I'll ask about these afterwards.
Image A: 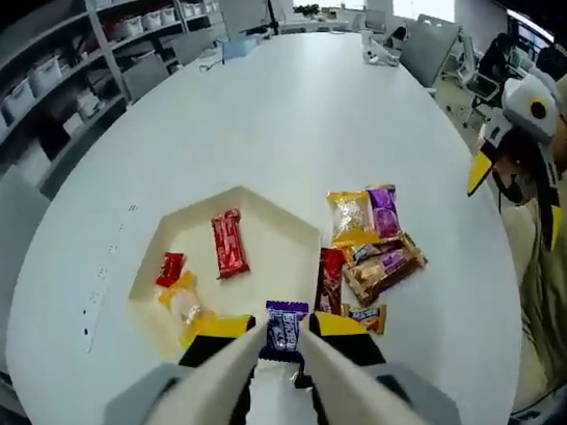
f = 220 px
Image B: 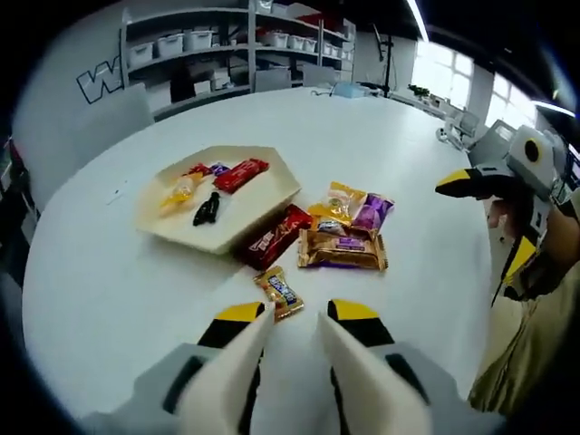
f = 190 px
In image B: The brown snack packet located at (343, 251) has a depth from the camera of 16.5 cm.
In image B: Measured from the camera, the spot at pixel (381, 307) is 14.0 cm away.
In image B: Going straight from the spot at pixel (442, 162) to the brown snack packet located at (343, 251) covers 43.5 cm.
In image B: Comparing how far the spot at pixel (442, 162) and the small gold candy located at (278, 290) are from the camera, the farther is the spot at pixel (442, 162).
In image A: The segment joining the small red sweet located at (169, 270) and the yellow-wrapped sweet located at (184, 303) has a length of 5.1 cm.
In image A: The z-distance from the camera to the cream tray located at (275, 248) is 22.8 cm.
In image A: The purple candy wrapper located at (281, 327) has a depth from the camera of 11.5 cm.
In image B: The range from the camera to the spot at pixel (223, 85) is 181.7 cm.
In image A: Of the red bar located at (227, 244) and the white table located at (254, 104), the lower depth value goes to the red bar.
